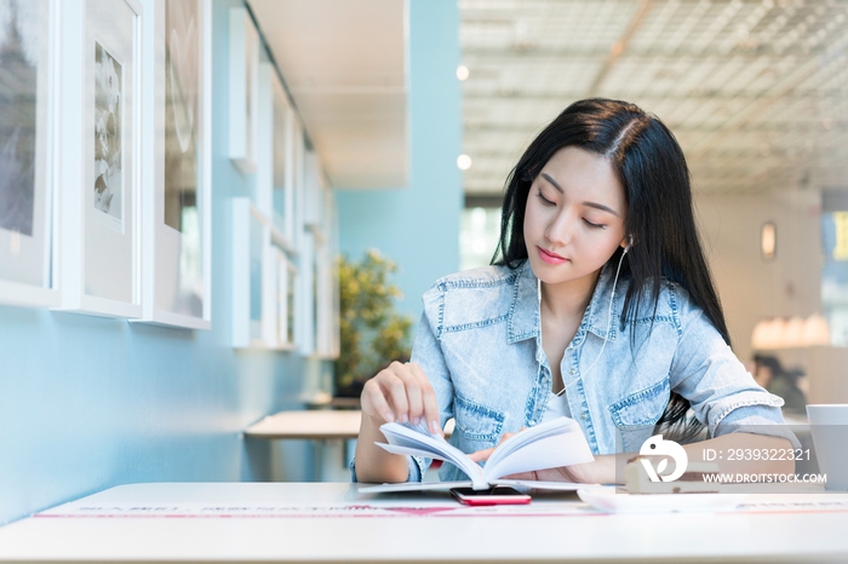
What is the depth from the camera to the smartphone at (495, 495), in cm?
125.8
